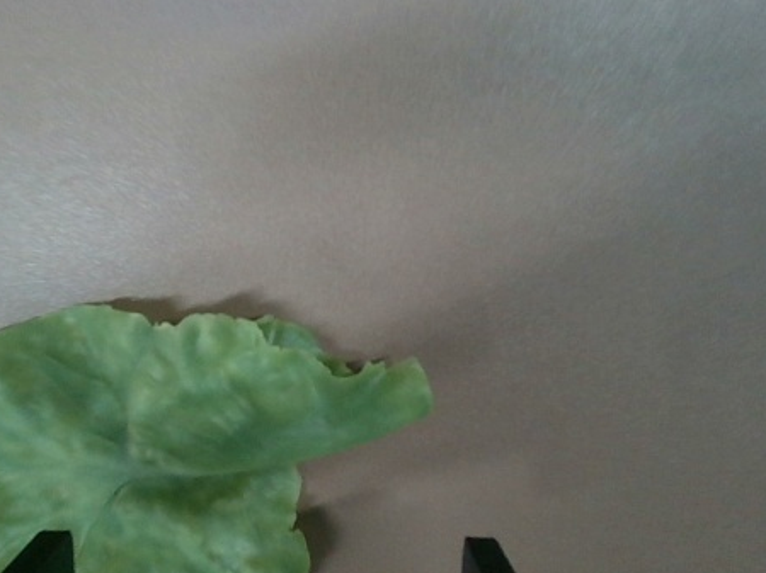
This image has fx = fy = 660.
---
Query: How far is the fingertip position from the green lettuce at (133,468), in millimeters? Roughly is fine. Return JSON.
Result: {"answer_mm": 46}
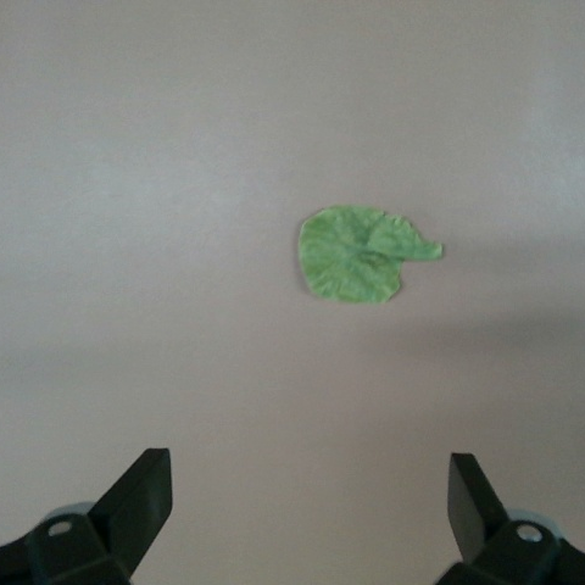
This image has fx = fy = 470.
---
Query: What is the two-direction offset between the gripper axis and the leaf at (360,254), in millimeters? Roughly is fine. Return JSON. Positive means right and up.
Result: {"right_mm": 31, "up_mm": 78}
